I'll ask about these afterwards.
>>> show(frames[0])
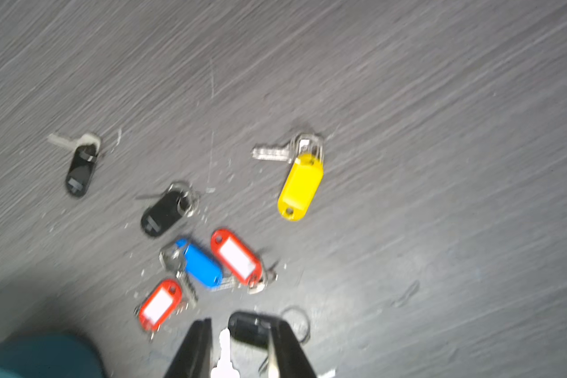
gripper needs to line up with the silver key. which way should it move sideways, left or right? left
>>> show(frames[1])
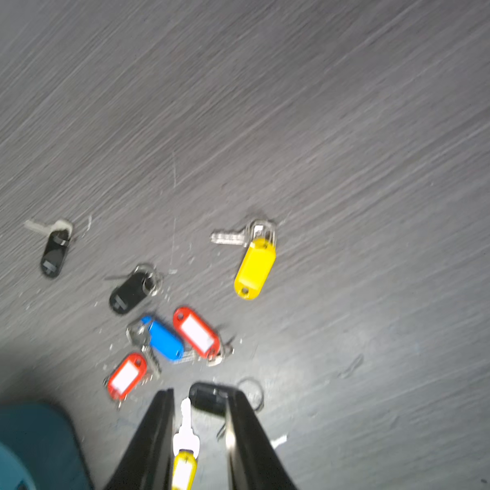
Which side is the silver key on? left
